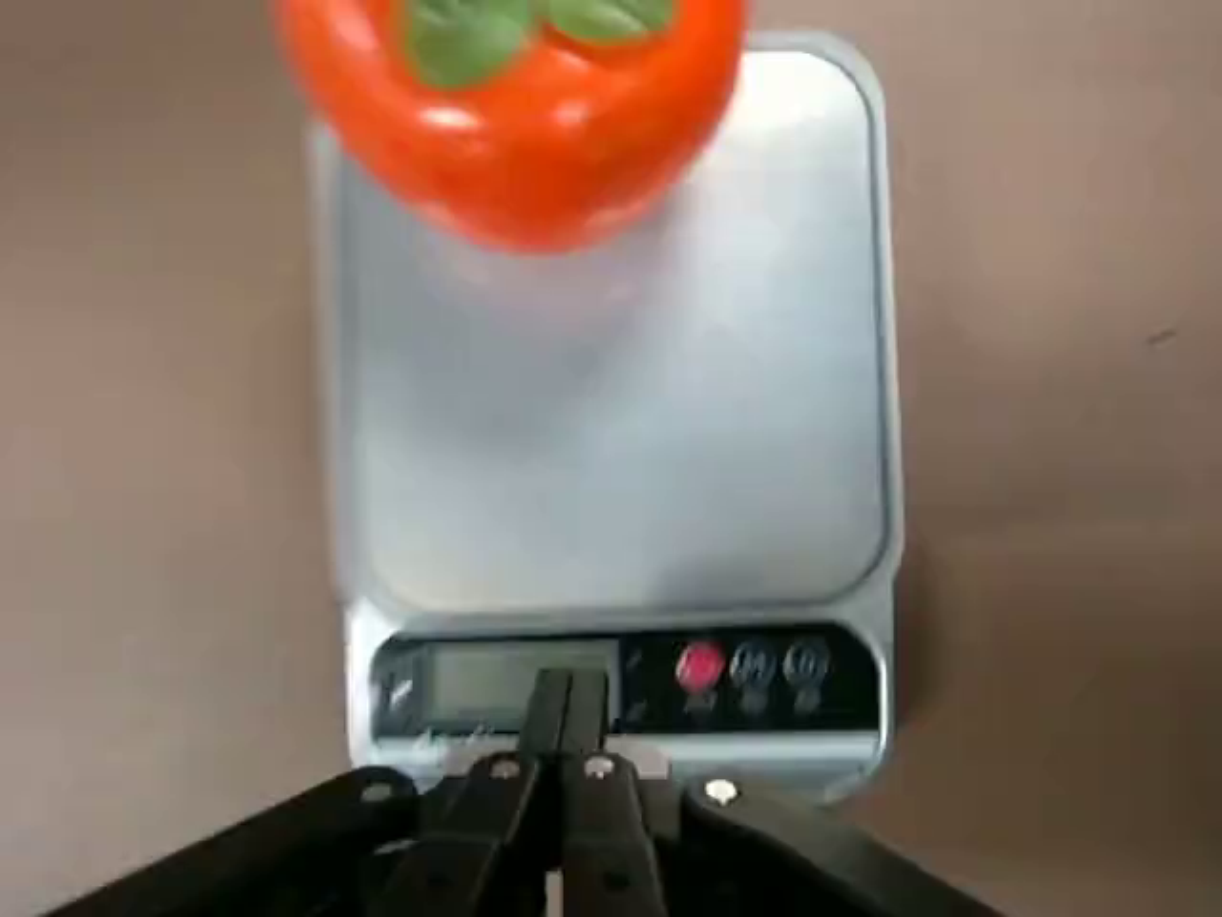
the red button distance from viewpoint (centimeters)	20.7
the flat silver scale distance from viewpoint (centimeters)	19.2
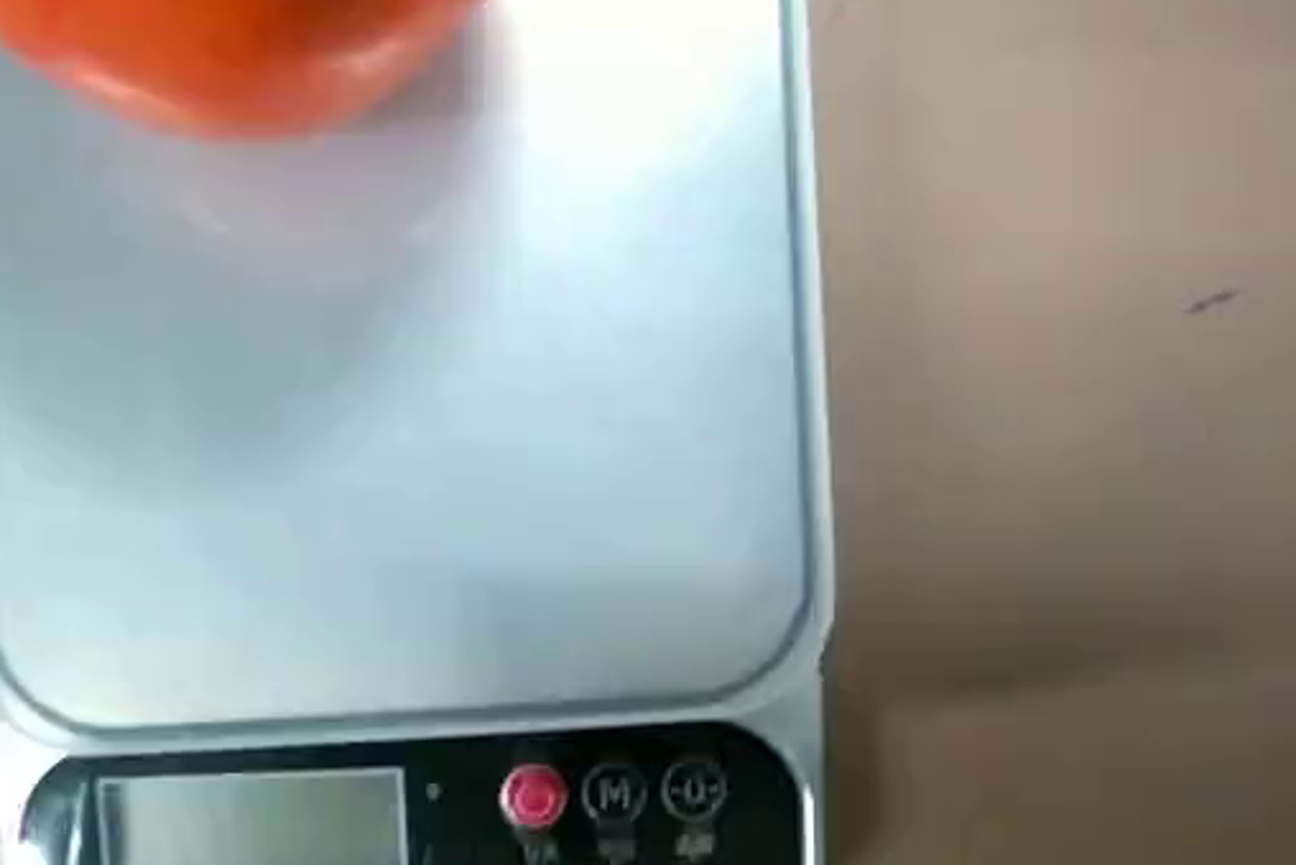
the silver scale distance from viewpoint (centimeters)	16.5
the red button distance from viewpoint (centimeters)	18.3
